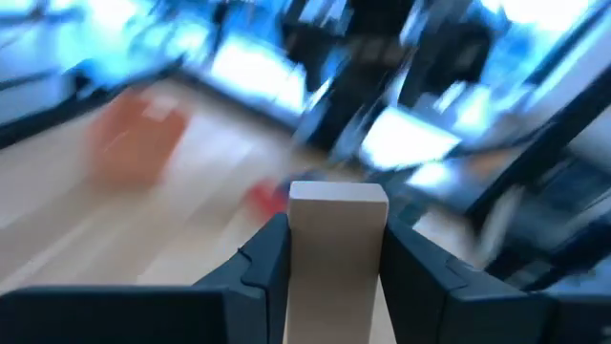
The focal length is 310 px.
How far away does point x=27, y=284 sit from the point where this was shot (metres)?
The depth is 0.288 m.

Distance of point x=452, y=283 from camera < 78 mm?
yes

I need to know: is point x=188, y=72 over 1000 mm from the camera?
no

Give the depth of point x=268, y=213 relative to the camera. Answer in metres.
Approximately 0.469 m.

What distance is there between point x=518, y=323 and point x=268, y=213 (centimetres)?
Close to 43.7 cm.

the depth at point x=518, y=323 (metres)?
Roughly 0.043 m from the viewpoint.

